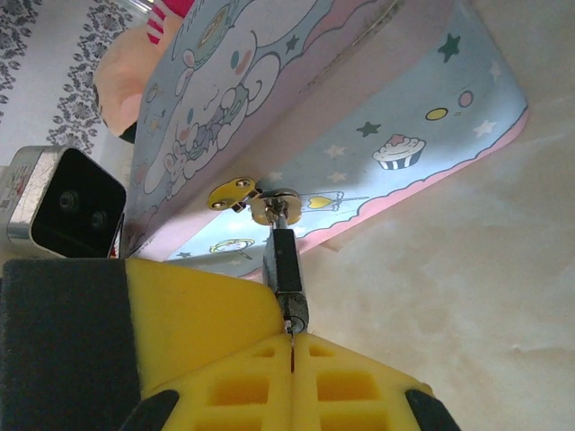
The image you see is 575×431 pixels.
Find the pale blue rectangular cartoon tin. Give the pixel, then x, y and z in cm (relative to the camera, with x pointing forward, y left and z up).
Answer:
(377,107), at (9.2, -2.3, 2.9)

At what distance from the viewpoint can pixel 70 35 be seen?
24.13 inches

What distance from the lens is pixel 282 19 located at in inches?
4.14

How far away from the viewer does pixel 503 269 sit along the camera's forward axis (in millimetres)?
112

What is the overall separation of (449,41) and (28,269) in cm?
11.1

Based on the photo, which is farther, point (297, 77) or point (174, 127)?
point (174, 127)

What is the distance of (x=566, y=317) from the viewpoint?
0.317 ft

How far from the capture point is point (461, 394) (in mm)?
112

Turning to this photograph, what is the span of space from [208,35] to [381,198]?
10.2 centimetres

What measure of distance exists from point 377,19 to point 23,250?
13.9 centimetres

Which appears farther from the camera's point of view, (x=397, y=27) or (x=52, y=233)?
(x=52, y=233)

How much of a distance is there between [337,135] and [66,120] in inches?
26.22

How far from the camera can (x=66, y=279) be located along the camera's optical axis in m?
0.08

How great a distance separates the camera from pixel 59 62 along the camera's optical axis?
0.60 m

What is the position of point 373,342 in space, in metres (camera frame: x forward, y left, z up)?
(0.141, -0.034, -0.049)

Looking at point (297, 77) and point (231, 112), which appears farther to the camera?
point (231, 112)

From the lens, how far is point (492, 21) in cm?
13.6

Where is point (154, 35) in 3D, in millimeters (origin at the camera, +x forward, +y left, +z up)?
(304, 116, 160)
